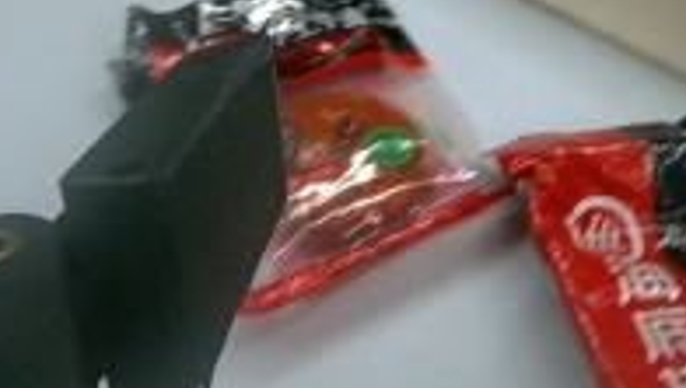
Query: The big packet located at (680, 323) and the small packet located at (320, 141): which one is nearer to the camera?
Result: The big packet.
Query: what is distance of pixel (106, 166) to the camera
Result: Roughly 7.6cm.
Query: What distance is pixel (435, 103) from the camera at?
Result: Roughly 29.6cm.
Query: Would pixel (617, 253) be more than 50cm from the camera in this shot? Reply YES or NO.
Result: NO.
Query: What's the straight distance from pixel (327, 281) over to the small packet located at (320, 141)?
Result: Roughly 5.1cm.
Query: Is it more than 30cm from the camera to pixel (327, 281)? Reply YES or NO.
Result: NO.
